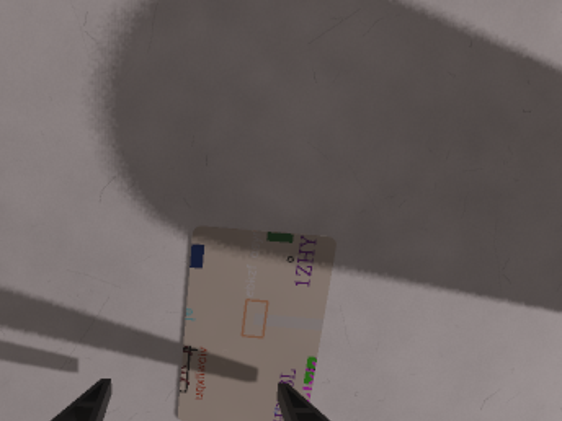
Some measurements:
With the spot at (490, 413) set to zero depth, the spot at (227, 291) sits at -34 mm.
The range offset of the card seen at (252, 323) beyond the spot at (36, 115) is 31 mm.
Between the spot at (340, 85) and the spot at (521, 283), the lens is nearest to the spot at (340, 85).
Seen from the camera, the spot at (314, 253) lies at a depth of 149 mm.
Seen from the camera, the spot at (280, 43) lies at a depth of 132 mm.
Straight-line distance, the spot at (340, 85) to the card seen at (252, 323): 94 mm.
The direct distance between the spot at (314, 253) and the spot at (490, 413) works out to 103 mm.
